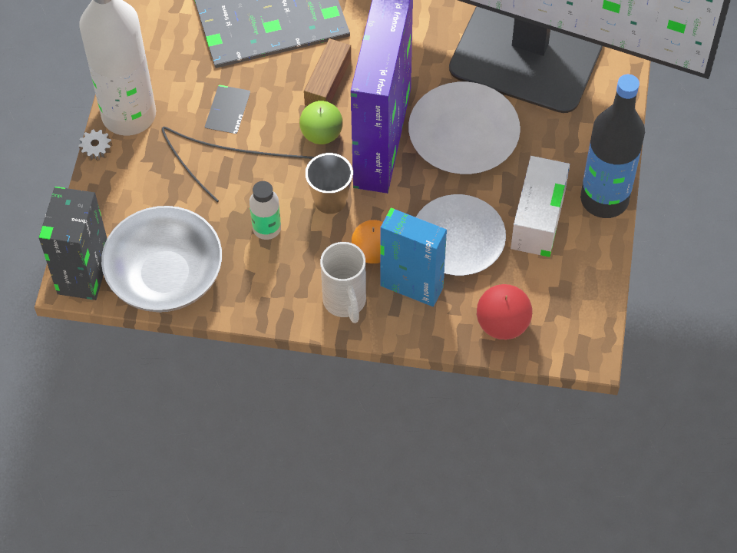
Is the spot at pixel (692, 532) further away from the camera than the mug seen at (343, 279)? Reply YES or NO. YES.
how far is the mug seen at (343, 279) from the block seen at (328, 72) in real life 0.43 m.
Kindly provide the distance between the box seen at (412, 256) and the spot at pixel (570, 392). 1.08 m.
